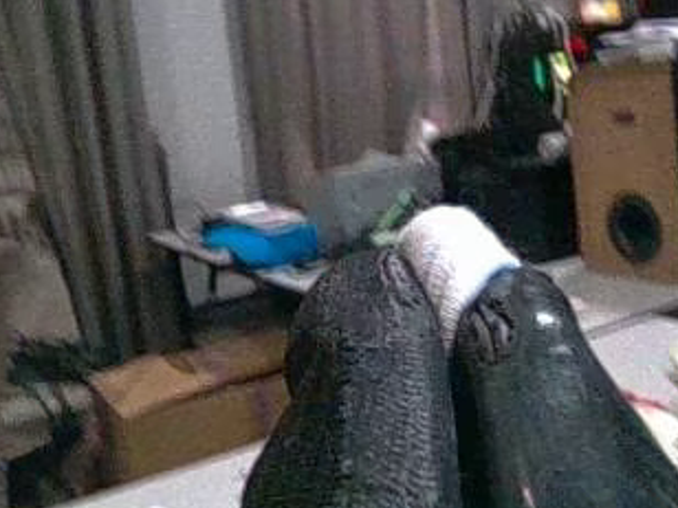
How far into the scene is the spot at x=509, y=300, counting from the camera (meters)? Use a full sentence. Seen from the camera, the spot at x=509, y=300 lies at a depth of 0.082 m.
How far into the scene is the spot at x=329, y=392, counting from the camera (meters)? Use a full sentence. Seen from the camera, the spot at x=329, y=392 lies at a depth of 0.070 m.
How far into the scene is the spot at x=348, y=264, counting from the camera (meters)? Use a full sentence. Seen from the camera, the spot at x=348, y=264 lies at a depth of 0.090 m.
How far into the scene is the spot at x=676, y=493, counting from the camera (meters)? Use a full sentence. Seen from the camera, the spot at x=676, y=493 lies at a depth of 0.067 m.
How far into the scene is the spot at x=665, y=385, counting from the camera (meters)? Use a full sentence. Seen from the camera, the spot at x=665, y=385 lies at a depth of 0.915 m.
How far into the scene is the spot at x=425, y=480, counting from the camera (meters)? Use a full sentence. Seen from the camera, the spot at x=425, y=480 lies at a depth of 0.063 m.
